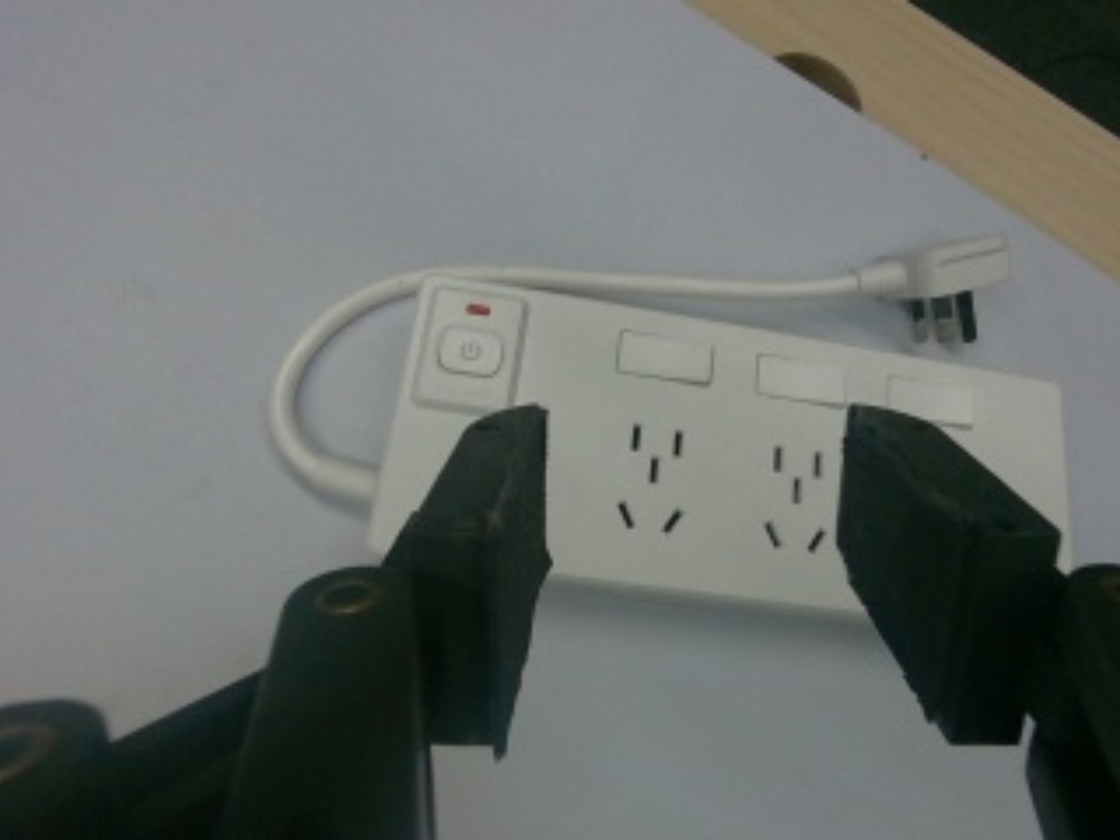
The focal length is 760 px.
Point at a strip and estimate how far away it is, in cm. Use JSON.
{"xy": [575, 376], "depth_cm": 22.7}
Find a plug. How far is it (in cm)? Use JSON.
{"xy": [943, 292], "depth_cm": 24.9}
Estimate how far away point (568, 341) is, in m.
0.230
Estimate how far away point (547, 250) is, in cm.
26.5
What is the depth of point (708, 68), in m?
0.298
